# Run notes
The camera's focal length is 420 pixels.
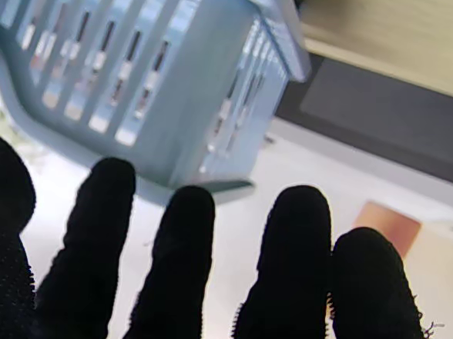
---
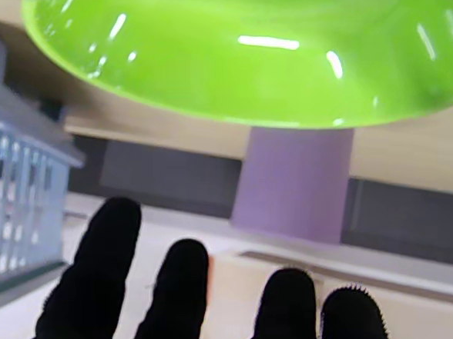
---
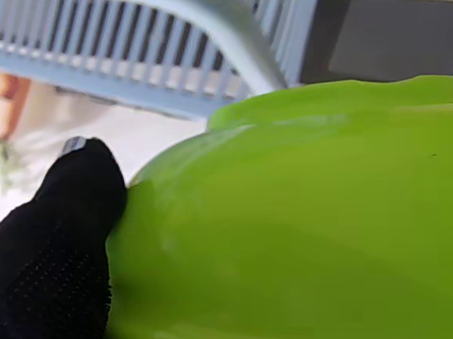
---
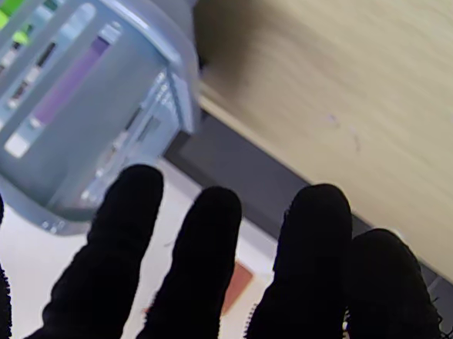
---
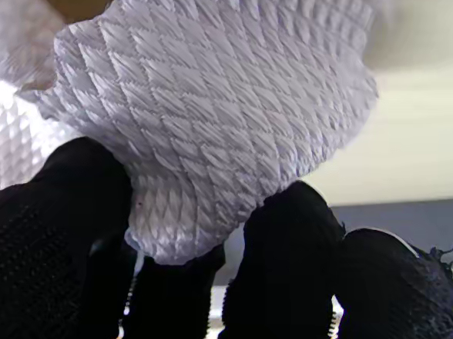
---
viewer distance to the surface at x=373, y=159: 0.304 metres
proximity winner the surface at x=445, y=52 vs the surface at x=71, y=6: The surface at x=71, y=6
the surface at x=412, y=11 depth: 0.126 metres
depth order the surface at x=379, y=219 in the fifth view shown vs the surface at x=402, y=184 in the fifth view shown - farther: The surface at x=379, y=219 in the fifth view shown
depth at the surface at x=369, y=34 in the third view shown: 0.551 metres
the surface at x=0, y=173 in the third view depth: 0.758 metres
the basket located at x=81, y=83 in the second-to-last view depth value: 0.239 metres
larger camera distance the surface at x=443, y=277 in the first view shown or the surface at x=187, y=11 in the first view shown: The surface at x=443, y=277 in the first view shown
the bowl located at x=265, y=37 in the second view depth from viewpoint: 0.205 metres
